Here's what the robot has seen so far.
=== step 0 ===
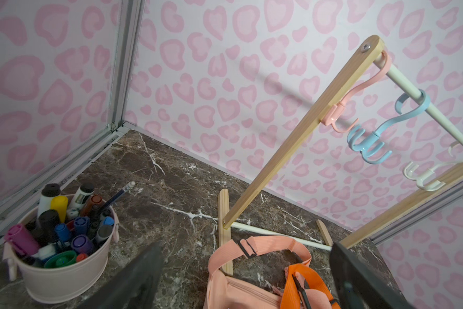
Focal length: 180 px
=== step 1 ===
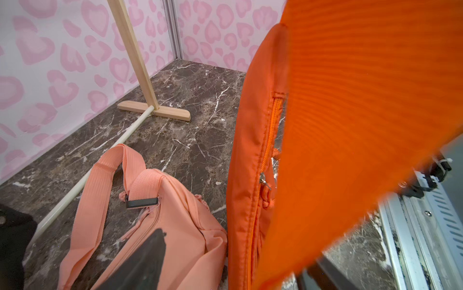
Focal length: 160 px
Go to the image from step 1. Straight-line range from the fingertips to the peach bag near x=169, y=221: nineteen centimetres.
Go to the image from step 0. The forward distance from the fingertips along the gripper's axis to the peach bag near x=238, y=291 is thirteen centimetres.
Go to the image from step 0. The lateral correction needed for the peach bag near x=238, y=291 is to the left.
